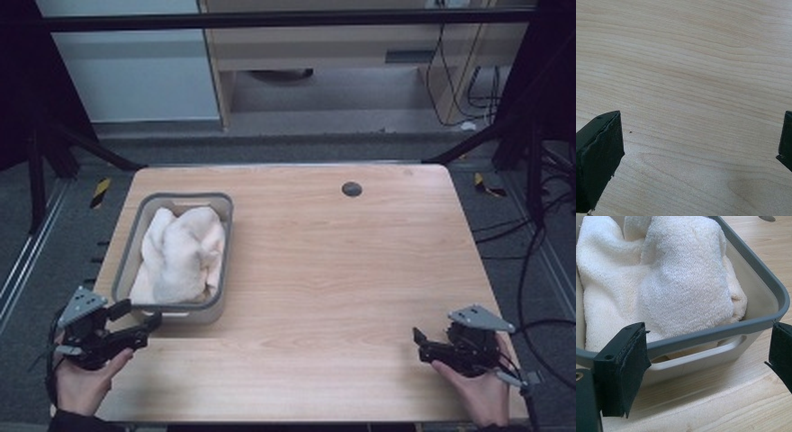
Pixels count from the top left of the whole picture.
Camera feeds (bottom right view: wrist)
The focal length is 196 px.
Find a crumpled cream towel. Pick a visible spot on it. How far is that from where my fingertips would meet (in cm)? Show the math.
Where the fingertips would meet: at (705, 337), depth ≈ 11.4 cm
Crumpled cream towel: at (678, 284), depth ≈ 16.0 cm
Forward = object depth − fingertip depth = 16.0 − 11.4 = 4.6 cm
Right of the fingertips ≈ -1.8 cm
Down from the fingertips ≈ -4.0 cm
Total distance = √(forward² + right² + down²) = √(4.6² + (-1.8)² + (-4.0)²) = 6.4 cm
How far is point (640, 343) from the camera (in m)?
0.091
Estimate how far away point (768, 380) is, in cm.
22.3
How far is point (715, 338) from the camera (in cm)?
14.5
